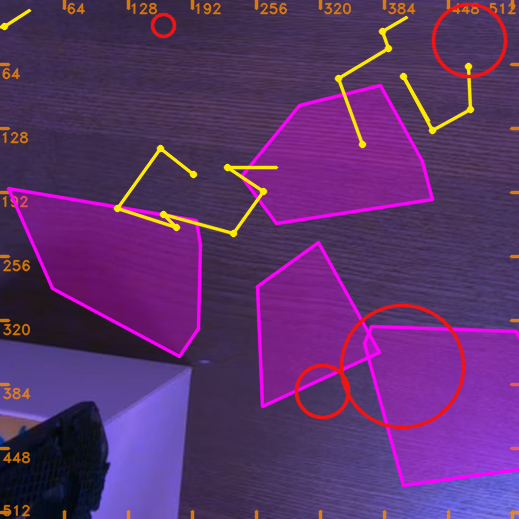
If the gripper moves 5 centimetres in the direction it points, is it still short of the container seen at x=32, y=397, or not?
Yep.

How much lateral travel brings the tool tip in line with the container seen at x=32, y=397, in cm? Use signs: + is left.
14.5

